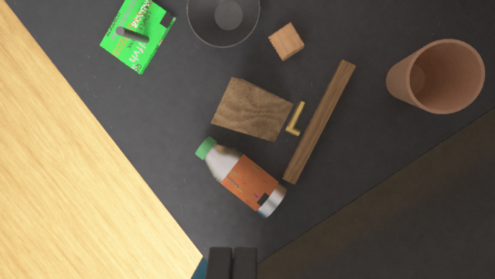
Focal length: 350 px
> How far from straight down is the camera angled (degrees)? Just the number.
11
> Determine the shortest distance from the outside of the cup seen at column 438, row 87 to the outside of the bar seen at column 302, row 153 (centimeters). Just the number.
4.1
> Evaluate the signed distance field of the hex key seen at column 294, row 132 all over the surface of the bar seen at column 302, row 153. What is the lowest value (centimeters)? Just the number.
0.6
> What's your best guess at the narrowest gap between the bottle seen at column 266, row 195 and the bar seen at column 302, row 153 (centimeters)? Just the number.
0.7
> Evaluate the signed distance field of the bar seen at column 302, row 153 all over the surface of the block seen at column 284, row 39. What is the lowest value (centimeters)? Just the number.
4.9
